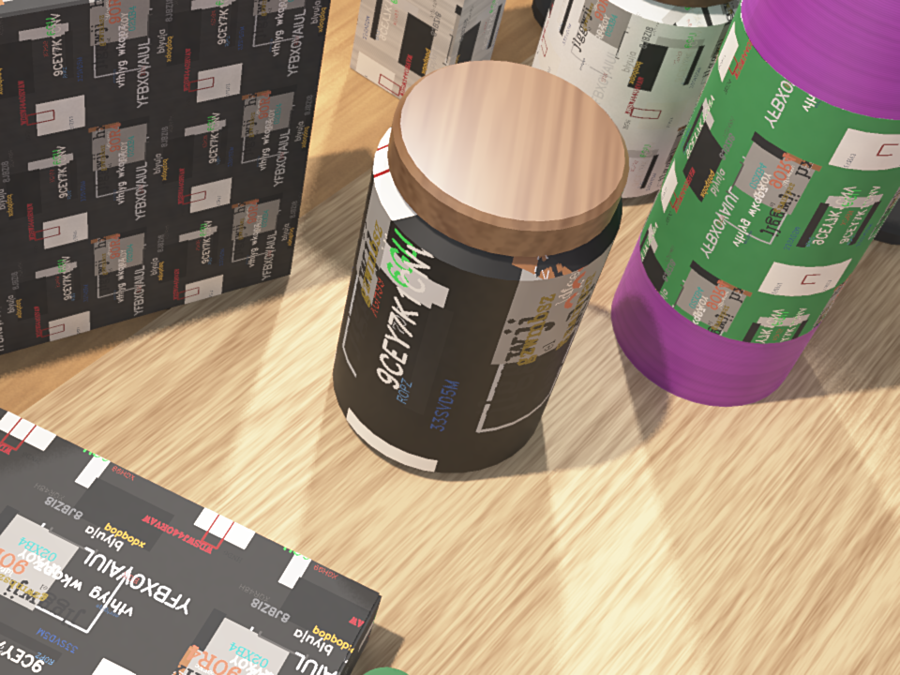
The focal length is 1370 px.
Distance between the point at 887,219 and the jar at 475,262 please
Measure in m. -> 0.275m
Distance between the point at 819,430 and the point at 625,259 please
Measure in m. -> 0.106m
Distance between the point at 421,151 and the point at 505,235 please
Measure in m. -> 0.036m
Distance between the point at 37,107 and the point at 834,382 please
Measure in m. -> 0.323m
Less than 1m from the camera: is that where the point at 887,219 is? (yes/no) -> Yes
Looking at this photo, what's the depth of the point at 505,235 in m? -> 0.389m
